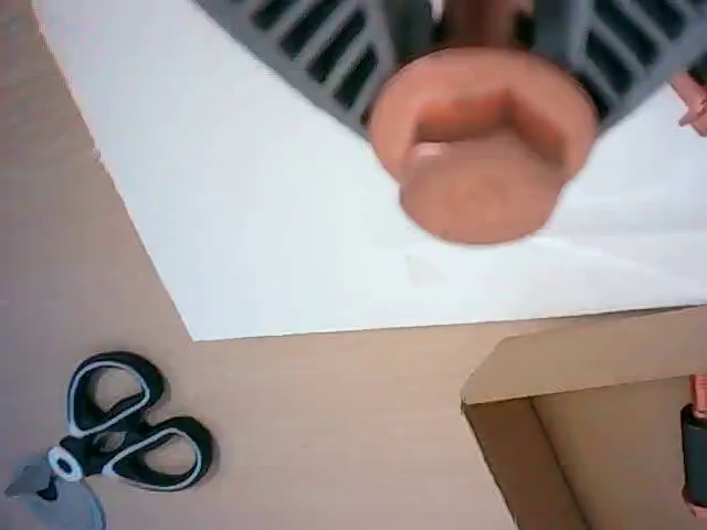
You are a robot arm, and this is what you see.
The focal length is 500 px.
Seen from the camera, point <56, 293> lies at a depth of 13.1 inches.
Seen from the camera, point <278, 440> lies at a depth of 12.6 inches.
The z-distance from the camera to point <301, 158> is 10.4 inches.
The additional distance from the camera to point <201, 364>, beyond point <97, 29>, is 1.8 inches.
